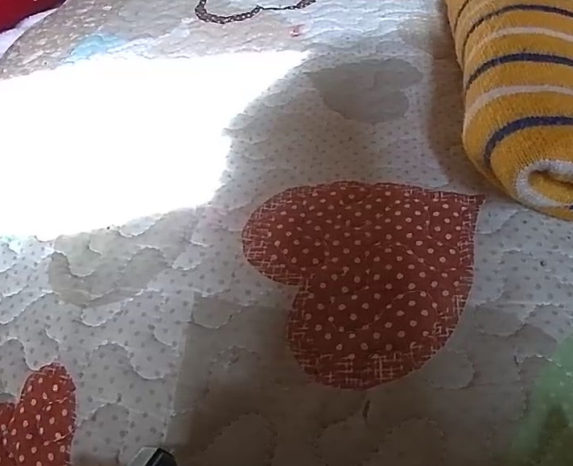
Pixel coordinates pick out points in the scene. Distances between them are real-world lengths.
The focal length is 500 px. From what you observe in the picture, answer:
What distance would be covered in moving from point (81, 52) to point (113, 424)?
0.310 metres

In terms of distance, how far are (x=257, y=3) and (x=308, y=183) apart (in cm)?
26.0

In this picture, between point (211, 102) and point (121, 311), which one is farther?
point (211, 102)

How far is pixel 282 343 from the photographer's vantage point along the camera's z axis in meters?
0.152

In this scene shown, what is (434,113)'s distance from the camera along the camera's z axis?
237 mm

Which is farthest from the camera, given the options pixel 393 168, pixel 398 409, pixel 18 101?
pixel 18 101

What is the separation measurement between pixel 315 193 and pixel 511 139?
0.084m

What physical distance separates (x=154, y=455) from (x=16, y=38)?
0.458 meters

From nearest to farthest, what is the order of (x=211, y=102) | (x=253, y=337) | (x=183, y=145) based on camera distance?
(x=253, y=337), (x=183, y=145), (x=211, y=102)

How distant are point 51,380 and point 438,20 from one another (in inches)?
12.87

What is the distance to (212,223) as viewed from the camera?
19.8 centimetres

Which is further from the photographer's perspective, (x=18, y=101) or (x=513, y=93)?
(x=18, y=101)

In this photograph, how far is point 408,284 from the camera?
16.1cm

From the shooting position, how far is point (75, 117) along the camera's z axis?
27.8cm

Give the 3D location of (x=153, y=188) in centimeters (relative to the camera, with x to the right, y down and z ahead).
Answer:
(-6.1, -2.1, 22.0)

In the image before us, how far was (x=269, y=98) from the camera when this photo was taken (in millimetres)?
263

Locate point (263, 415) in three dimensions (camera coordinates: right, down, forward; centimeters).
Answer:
(-0.8, 5.1, 13.5)

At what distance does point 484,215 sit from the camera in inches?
7.10

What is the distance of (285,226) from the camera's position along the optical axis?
190 mm

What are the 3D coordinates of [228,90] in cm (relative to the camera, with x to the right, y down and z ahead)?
(-3.5, -8.1, 27.6)

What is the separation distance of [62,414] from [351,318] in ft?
0.329

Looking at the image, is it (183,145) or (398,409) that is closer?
(398,409)

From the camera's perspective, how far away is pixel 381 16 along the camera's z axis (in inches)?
13.37
